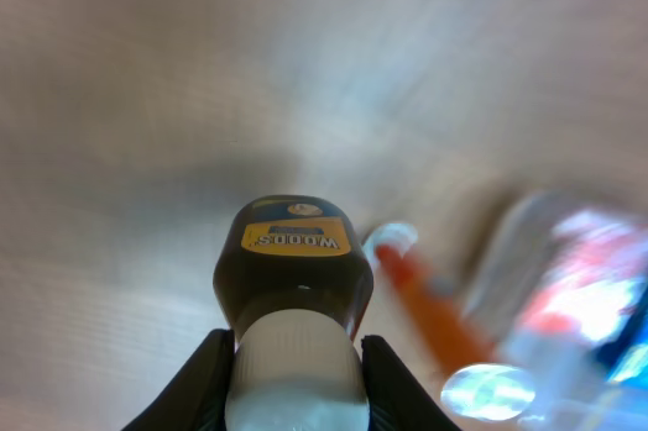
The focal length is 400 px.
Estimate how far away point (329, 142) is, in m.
0.250
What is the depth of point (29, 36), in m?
0.216
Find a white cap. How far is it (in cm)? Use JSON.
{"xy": [298, 392], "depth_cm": 7.5}
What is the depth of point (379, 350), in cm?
8.3
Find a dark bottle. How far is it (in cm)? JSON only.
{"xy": [292, 264], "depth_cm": 11.5}
